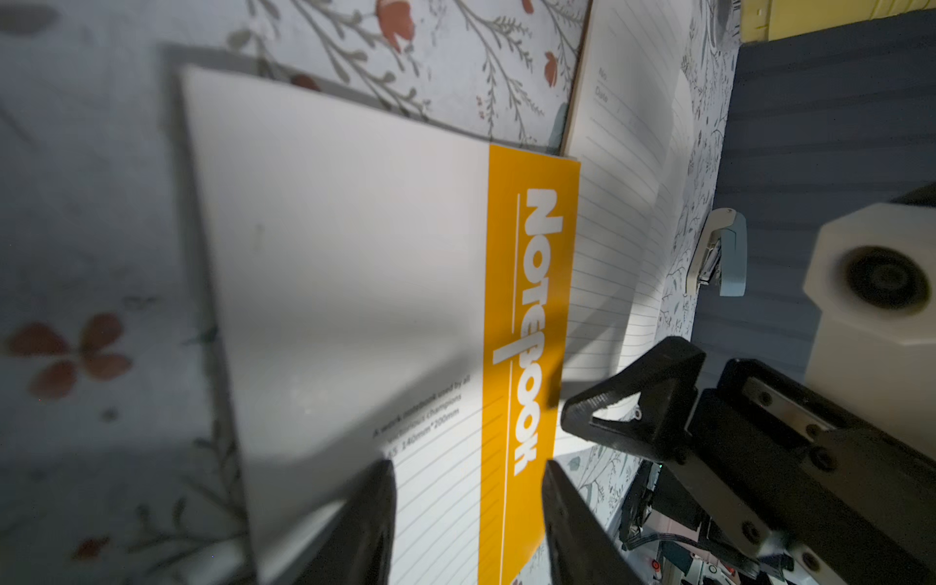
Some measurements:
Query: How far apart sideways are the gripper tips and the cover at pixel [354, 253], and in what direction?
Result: That's 28 mm to the left.
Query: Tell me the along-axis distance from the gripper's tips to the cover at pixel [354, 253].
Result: Approx. 13 mm.
